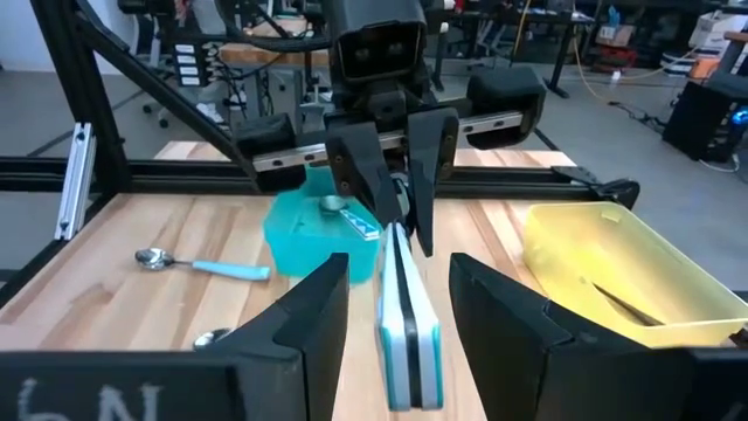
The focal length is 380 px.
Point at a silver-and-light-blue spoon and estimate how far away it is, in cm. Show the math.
Pixel: (154, 259)
Edge pixels: (134, 257), (270, 271)
Apparent size = sqrt((270 - 134)**2 + (271 - 257)**2) = 137 px
Physical size ~ 15.4 cm
Depth = focal length * physical size / apparent size = 380 * 15.4 / 137 = 42.7 cm
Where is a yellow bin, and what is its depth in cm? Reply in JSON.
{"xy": [609, 269], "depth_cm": 46.0}
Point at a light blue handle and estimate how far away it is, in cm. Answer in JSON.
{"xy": [237, 270], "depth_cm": 41.8}
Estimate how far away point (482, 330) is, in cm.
8.6
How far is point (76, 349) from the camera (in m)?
0.333
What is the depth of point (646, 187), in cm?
241.7
